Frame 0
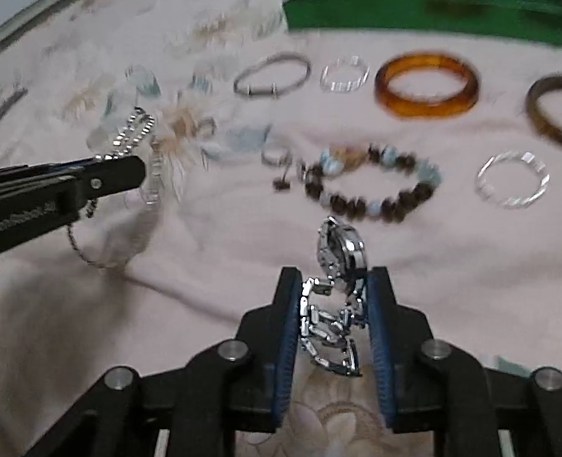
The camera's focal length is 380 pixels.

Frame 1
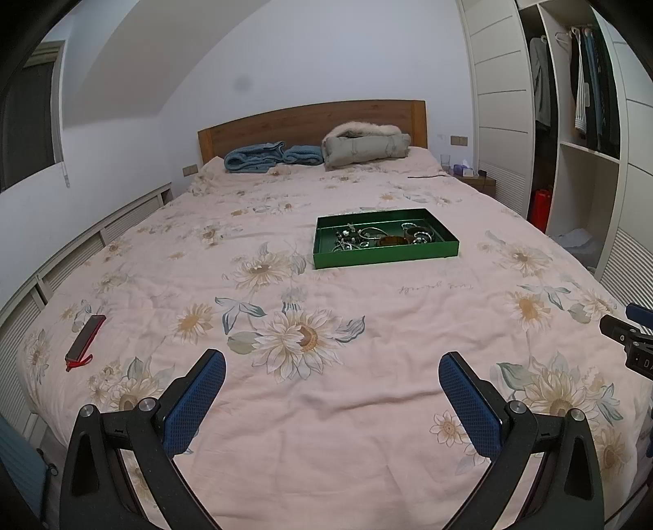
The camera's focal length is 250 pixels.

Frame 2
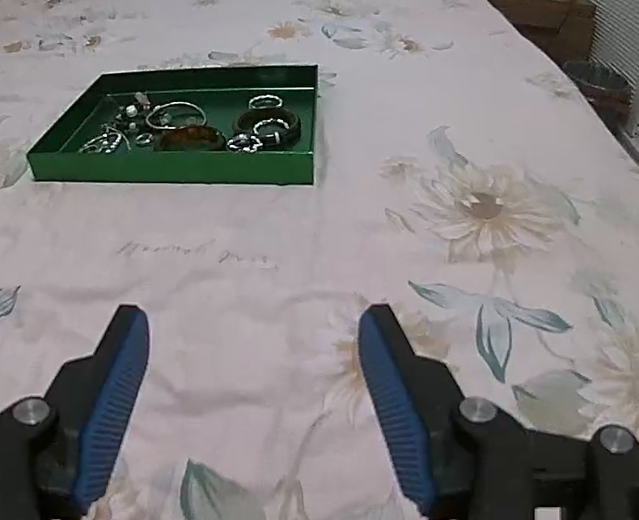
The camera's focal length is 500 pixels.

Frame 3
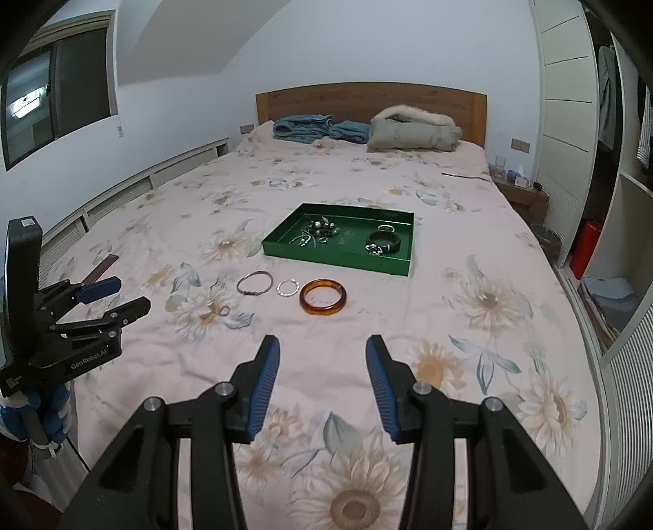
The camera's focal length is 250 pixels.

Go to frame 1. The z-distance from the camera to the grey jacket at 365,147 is one hundred thirty-four centimetres.
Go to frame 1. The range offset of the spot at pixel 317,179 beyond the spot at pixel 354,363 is ninety-eight centimetres.
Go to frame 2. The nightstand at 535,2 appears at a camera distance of one hundred forty centimetres.
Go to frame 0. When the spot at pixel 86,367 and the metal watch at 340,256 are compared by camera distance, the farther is the spot at pixel 86,367.
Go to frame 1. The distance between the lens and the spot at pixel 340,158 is one hundred thirty-six centimetres.
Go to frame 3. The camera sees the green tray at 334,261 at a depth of forty-seven centimetres.
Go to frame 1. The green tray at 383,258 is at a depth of forty-eight centimetres.
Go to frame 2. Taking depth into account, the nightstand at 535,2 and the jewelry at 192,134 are one hundred forty-three centimetres apart.
